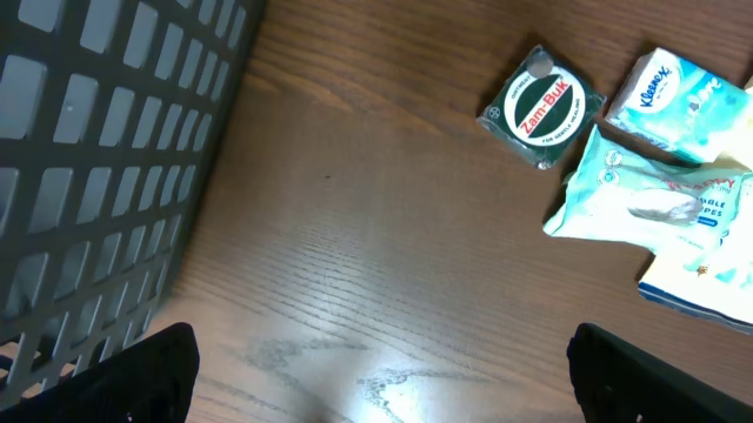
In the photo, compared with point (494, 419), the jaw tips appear higher.
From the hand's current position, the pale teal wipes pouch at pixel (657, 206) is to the right.
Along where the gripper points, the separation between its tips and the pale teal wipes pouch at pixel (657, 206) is 0.162 m.
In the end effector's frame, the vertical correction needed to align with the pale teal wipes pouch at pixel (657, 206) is 0.037 m down.
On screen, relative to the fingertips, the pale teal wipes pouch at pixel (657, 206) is higher.
